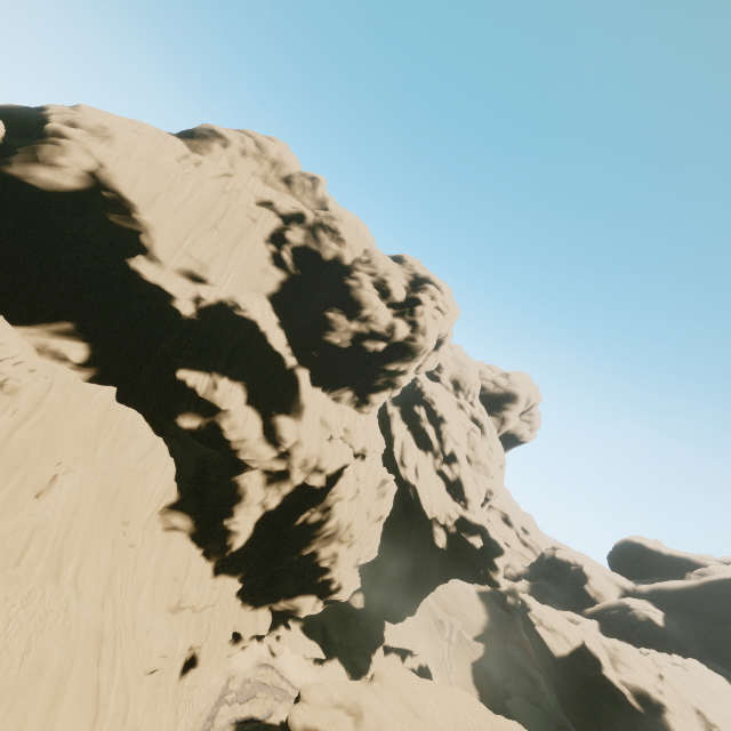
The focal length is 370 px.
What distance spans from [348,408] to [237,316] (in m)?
12.7

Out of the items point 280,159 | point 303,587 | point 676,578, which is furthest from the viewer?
point 676,578

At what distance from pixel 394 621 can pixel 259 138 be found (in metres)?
59.7

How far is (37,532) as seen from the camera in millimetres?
13883

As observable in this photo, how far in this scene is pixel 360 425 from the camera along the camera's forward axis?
112ft

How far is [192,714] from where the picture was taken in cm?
2227

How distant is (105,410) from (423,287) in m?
29.4

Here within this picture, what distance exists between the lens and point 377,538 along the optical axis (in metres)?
41.9

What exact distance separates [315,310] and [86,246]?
17.0 m

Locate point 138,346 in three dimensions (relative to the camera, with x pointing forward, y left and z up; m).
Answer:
(26.88, 16.67, 1.39)

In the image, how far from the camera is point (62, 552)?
1462 centimetres

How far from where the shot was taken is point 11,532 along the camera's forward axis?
43.3 ft

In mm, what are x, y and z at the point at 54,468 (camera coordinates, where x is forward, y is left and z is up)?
(16859, 14357, -4768)

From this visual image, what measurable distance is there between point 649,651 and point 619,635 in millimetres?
10268

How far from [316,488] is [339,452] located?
3.41m

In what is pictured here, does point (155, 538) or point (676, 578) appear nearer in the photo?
point (155, 538)

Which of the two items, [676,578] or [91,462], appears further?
[676,578]

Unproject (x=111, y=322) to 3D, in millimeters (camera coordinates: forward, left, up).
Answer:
(26344, 18317, 3087)

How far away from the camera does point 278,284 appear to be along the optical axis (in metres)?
34.2

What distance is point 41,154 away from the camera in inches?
912

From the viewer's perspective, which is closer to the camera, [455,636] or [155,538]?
[155,538]

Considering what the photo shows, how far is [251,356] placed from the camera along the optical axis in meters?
30.5

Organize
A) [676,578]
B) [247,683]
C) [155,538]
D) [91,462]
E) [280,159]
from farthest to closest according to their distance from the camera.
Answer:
1. [676,578]
2. [280,159]
3. [247,683]
4. [155,538]
5. [91,462]
